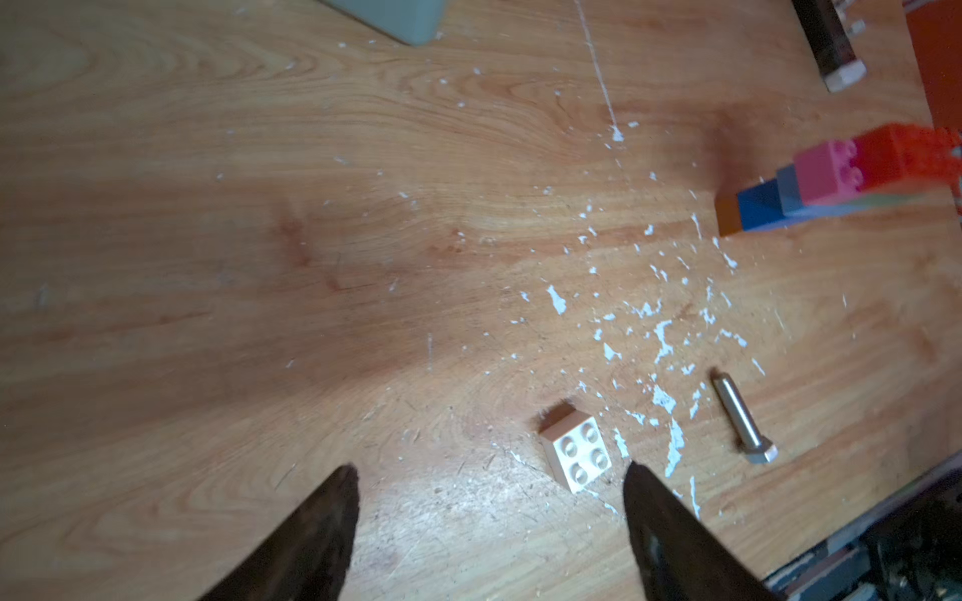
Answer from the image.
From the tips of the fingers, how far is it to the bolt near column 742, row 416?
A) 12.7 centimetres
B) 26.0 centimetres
B
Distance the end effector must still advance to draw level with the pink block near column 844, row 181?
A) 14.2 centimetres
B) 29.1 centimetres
A
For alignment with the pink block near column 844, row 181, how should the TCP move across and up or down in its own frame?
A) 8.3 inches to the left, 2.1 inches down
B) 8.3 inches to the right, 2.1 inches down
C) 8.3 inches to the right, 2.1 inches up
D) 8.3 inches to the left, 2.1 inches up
C
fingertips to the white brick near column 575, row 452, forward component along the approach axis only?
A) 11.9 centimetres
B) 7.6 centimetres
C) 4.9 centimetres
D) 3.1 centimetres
B
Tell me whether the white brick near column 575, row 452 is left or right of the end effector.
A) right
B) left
A
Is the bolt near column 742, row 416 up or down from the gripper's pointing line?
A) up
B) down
B
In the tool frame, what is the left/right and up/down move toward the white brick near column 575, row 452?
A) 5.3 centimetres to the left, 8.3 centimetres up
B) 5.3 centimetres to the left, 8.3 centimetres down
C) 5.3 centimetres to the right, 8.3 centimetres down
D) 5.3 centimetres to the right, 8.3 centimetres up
C
